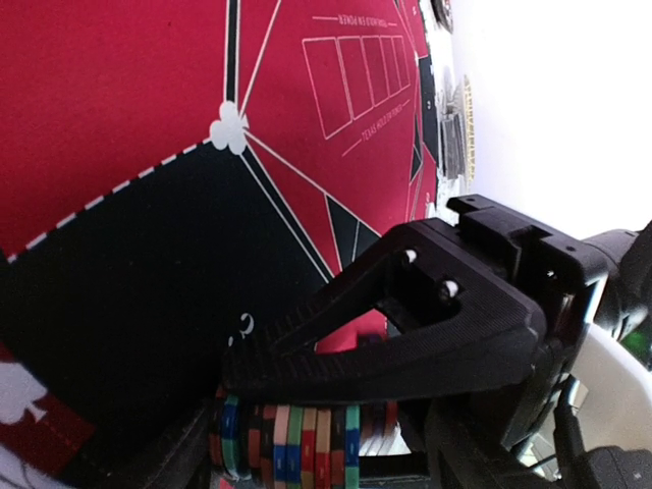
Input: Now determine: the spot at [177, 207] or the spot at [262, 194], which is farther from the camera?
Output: Farther: the spot at [262, 194]
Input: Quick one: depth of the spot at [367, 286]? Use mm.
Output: Maybe 107 mm.
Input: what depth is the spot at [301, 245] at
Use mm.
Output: Somewhere near 136 mm.
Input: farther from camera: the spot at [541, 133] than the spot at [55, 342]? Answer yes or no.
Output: yes
